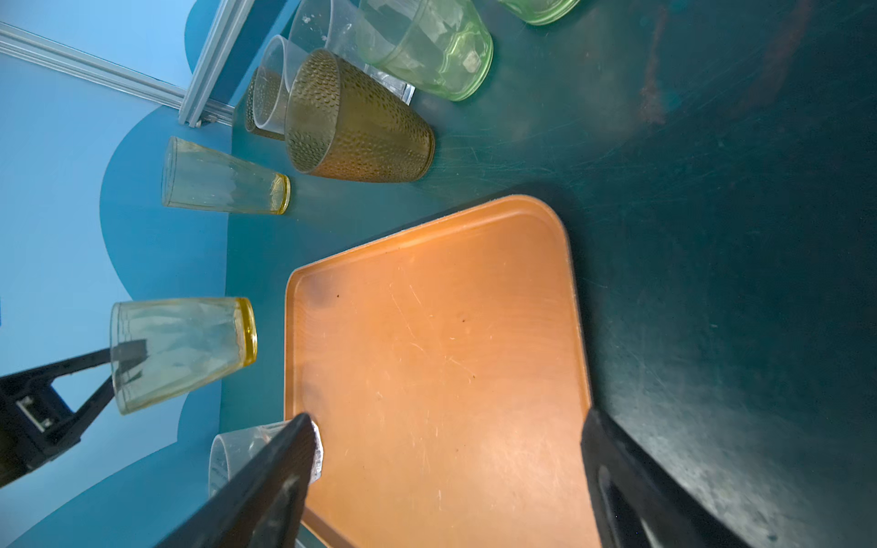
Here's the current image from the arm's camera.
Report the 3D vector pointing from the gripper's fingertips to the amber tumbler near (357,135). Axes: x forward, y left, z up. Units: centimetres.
(10.4, 5.2, 12.0)

